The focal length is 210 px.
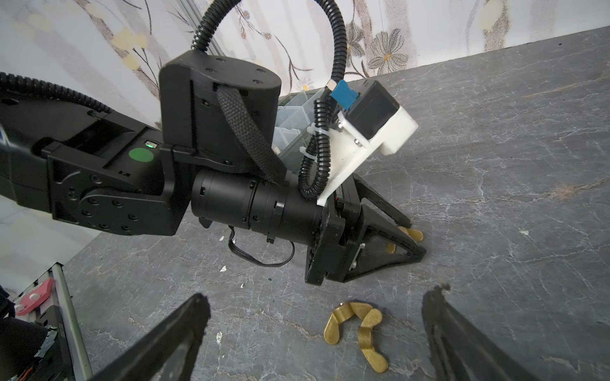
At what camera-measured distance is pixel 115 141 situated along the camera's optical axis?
0.156 meters

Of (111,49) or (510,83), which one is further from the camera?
(111,49)

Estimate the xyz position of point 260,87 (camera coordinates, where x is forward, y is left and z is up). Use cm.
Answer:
(13.0, 3.0, 5.5)

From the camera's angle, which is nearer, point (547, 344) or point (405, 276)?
point (547, 344)

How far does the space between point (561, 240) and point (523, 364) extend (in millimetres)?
103

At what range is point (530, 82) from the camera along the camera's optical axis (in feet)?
1.051

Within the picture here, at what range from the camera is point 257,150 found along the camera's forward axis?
0.128 m

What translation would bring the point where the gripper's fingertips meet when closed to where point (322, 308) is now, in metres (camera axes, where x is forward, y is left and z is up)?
(0.120, -0.012, -0.065)

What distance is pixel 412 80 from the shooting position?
0.475 meters

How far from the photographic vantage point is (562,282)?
0.161m

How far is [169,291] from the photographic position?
32.0 cm

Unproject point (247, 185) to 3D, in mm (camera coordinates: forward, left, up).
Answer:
(163, 47, 0)

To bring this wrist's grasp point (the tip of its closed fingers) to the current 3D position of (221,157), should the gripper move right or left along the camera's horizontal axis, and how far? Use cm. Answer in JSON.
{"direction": "left", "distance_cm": 6.1}

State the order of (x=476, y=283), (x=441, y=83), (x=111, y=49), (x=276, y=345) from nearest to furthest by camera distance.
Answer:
(x=476, y=283), (x=276, y=345), (x=441, y=83), (x=111, y=49)

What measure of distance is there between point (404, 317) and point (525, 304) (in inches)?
3.40

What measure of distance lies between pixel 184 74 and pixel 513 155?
33.3cm

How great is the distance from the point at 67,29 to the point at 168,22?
24.0 cm

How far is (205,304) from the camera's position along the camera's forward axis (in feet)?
0.332

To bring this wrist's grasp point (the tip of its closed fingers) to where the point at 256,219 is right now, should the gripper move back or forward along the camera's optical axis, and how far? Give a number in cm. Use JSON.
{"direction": "forward", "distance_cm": 7.2}

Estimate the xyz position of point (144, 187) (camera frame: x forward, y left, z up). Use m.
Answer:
(0.148, 0.115, -0.002)

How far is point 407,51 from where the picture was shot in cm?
51.4

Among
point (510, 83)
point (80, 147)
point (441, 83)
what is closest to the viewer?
point (80, 147)

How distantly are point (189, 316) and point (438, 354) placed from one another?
0.330 ft

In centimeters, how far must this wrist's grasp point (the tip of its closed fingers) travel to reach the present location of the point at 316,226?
7.7

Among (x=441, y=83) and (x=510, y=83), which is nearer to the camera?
(x=510, y=83)

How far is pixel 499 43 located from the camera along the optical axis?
1.385 feet

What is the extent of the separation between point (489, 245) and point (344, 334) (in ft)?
0.498
